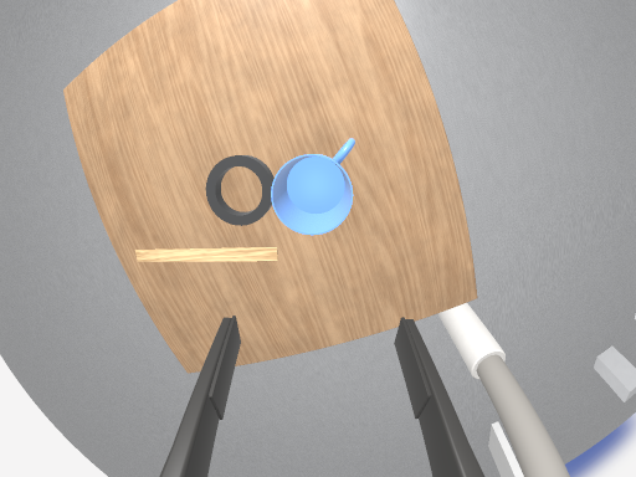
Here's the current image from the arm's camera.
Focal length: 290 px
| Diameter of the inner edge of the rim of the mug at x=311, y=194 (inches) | 4 in |
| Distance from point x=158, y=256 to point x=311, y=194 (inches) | 12 in |
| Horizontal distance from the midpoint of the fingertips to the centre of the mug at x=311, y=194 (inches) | 1 in |
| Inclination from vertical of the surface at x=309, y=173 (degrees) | 90° |
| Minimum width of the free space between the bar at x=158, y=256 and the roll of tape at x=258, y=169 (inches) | 2 in |
